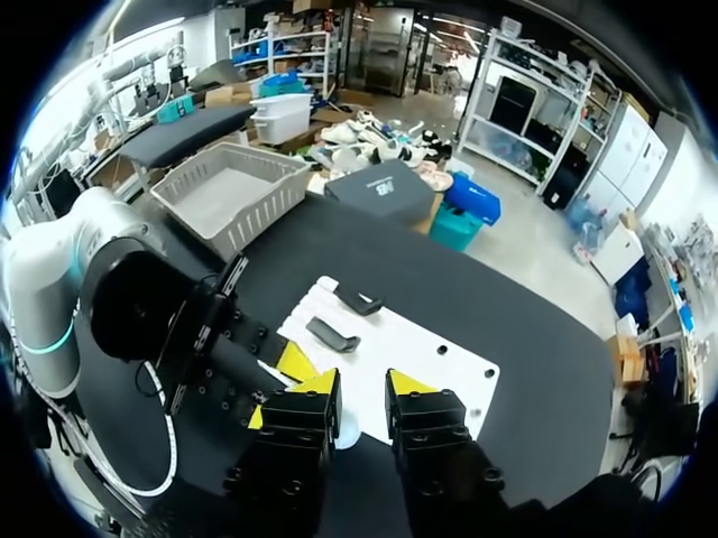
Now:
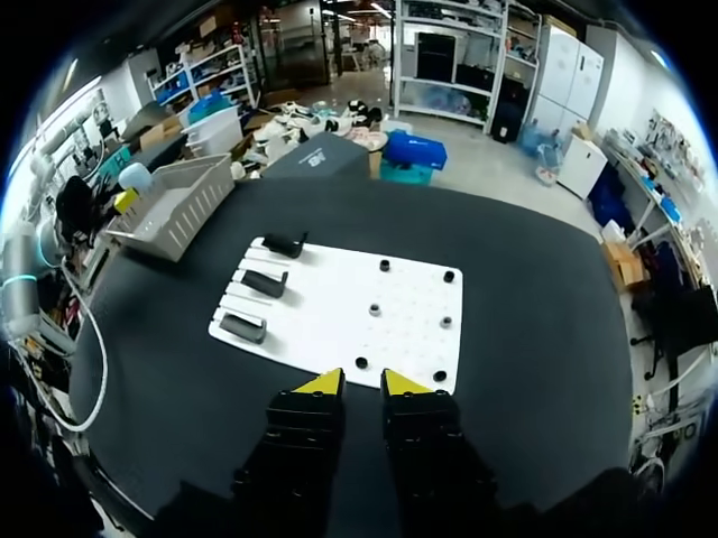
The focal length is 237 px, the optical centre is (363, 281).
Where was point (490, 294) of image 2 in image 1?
[514, 392]
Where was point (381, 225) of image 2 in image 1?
[445, 303]
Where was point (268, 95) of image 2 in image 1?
[342, 91]
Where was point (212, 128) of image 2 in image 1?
[282, 109]
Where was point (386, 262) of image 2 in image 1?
[444, 348]
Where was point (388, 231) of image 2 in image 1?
[450, 311]
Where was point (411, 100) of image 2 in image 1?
[477, 140]
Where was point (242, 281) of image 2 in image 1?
[307, 326]
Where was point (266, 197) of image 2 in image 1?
[335, 226]
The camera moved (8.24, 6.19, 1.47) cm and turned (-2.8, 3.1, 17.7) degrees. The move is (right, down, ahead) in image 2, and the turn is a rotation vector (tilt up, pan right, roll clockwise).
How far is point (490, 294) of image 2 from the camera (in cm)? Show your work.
Same point in image 1: (514, 392)
Lens distortion: too large to triangulate
Depth ~ 27.5 cm
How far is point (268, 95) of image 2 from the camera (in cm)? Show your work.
Same point in image 1: (342, 91)
Lens distortion: too large to triangulate
Depth ~ 203.3 cm
